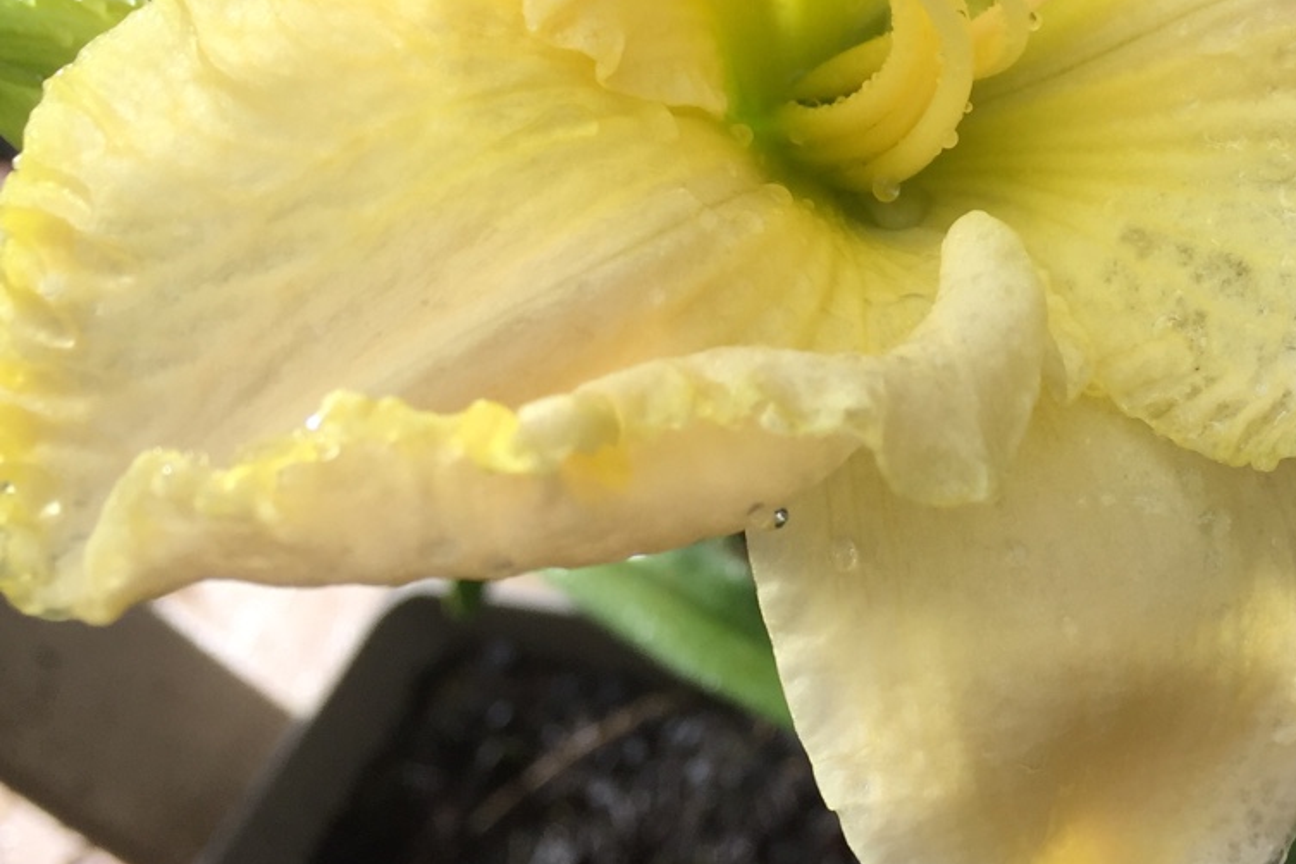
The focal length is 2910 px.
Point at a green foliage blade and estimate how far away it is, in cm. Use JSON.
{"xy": [689, 620], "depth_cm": 39.8}
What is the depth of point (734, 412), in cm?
29.6
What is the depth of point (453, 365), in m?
0.309
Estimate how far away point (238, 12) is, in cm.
32.2
